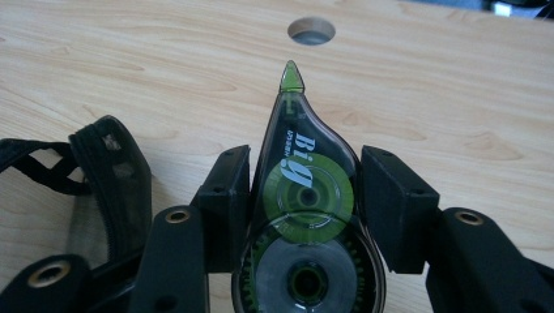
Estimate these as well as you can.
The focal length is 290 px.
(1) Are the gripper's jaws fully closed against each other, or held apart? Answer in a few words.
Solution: Held apart, partly open
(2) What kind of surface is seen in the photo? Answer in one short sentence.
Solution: It is a light wood-grain tabletop with a round hole in it.
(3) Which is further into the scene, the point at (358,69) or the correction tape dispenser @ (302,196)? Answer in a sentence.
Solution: The point at (358,69) is farther.
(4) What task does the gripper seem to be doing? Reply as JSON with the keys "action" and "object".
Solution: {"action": "grasping", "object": "correction tape dispenser"}
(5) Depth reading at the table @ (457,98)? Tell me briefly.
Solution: 239 mm, roughly.
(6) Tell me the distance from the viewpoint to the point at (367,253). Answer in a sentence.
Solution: It's 78 mm away.
